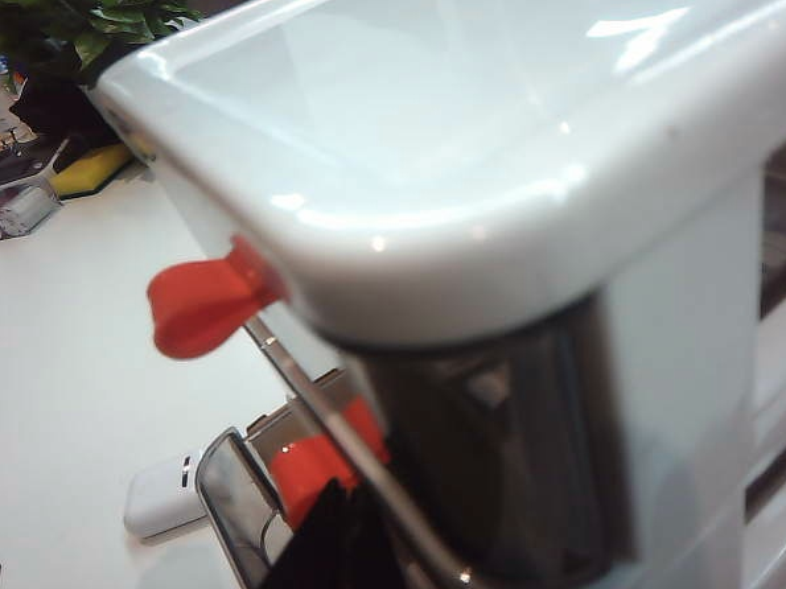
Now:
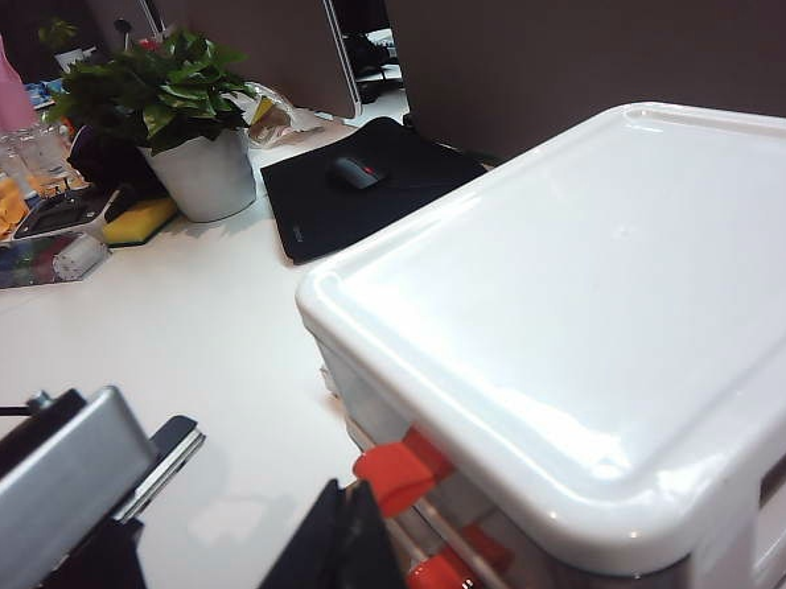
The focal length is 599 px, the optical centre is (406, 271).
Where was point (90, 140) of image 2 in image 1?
[31, 86]
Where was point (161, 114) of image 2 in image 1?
[96, 42]
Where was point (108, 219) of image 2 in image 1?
[58, 170]
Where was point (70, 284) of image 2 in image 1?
[19, 239]
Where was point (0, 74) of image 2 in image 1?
out of view
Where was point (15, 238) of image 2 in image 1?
out of view
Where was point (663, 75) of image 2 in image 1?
out of view
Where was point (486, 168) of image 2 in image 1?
hidden
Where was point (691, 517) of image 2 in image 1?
moved
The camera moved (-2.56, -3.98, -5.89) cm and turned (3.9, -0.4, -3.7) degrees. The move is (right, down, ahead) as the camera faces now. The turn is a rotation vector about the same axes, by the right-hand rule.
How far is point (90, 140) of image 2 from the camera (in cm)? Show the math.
Match in image 1: (31, 86)
Lens distortion: small
With the camera's turn undone = (31, 86) rotated by (-3.9, 0.4, 3.7) degrees = (55, 108)
Shift in x = 55 - 90 = -35 px
Pixels from centre = 55 - 406 = -351 px
Depth = (focal length * move right - pixels from centre * move ahead) / shift = (599 * (-2.56) - (-351) * (-5.89)) / (-35) = (-1533.44 - 2067.39) / (-35) = -3600.83 / (-35) = 102.9 cm
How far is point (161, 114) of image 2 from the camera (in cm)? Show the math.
Match in image 1: (96, 42)
Lens distortion: small
With the camera's turn undone = (96, 42) rotated by (-3.9, 0.4, 3.7) degrees = (122, 70)
Shift in y = 70 - 114 = -44 px
Pixels from centre = 70 - 271 = -201 px
Depth = (focal length * move down - pixels from centre * move ahead) / shift = (599 * (-3.98) - (-201) * (-5.89)) / (-44) = (-2384.02 - 1183.89) / (-44) = -3567.91 / (-44) = 81.1 cm
